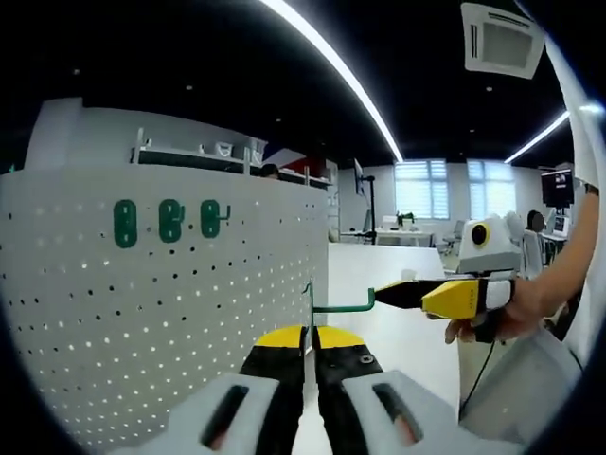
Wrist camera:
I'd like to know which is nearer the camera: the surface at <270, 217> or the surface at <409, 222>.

The surface at <270, 217> is in front.

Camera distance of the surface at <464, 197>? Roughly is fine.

Close to 4.4 m.

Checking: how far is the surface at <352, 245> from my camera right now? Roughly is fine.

2.0 m.

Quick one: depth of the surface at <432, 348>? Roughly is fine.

It's 0.4 m away.

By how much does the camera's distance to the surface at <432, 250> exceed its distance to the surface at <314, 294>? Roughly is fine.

Approximately 1.1 m.

